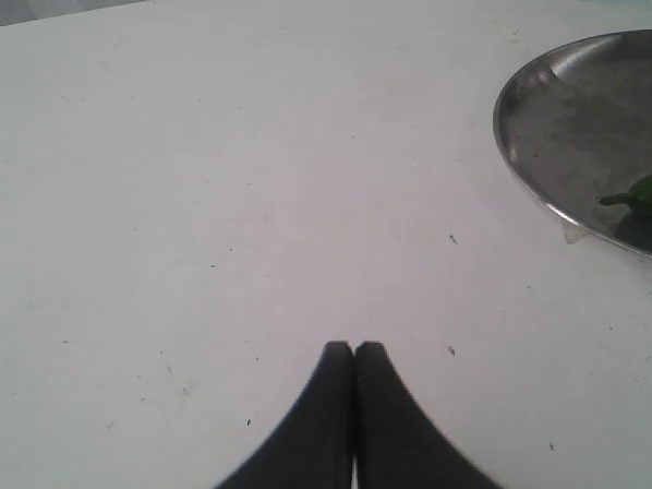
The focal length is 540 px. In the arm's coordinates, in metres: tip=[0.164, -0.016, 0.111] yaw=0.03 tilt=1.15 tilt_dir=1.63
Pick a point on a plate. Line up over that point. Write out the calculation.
Plate: at (545, 121)
Where the gripper would land: below the picture
Gap right in the picture ≈ 0.126 m
Gap up in the picture ≈ 0.254 m
Picture right, in the arm's axes = (cos(yaw), sin(yaw)) = (cos(0.03), sin(0.03)) = (1.000, 0.030)
Picture up, in the arm's axes = (-sin(yaw), cos(yaw)) = (-0.030, 1.000)
Move = gap right · picture right + gap up · picture up = 0.126 · (1.000, 0.030) + 0.254 · (-0.030, 1.000) = (0.118, 0.258) m
New position = tip + move = (0.164, -0.016) + (0.118, 0.258) = (0.282, 0.242) m
Distance to move = √(0.118² + 0.258²) = 0.284 m
Lined up to begin with (within 0.02 m)? 0.284 ≥ 0.02, so no
